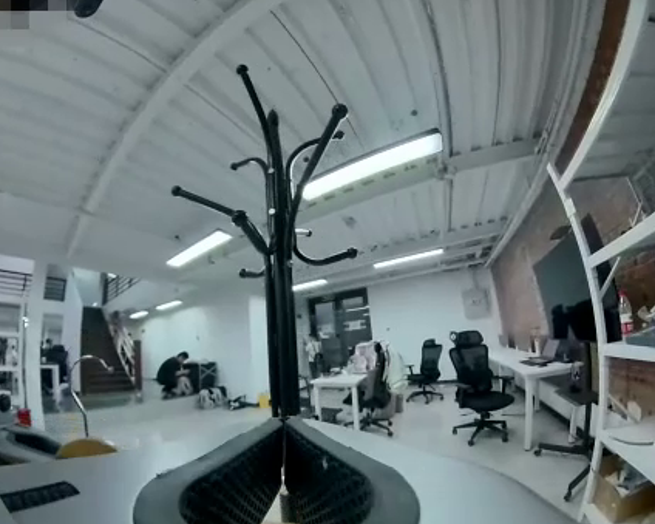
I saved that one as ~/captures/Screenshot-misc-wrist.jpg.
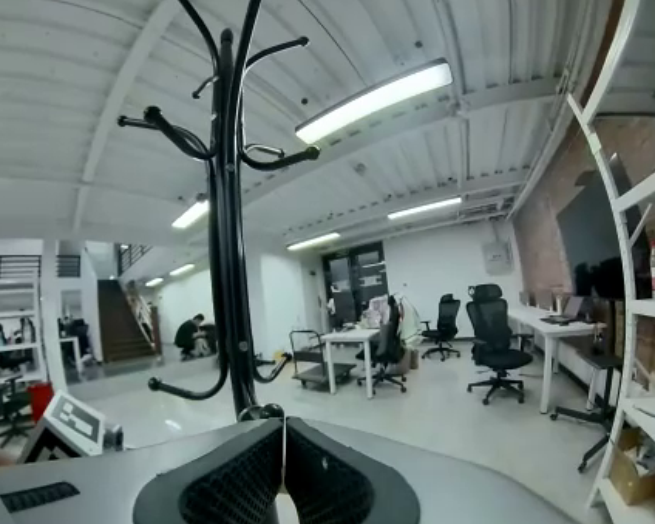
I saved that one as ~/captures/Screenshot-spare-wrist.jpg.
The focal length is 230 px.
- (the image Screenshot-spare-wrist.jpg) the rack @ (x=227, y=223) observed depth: 0.29 m
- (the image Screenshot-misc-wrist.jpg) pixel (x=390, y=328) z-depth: 5.23 m
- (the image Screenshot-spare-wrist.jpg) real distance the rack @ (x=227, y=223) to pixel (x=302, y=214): 4.35 m
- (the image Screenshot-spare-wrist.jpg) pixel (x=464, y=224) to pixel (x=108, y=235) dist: 6.84 m
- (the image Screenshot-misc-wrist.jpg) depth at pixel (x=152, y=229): 2.68 m
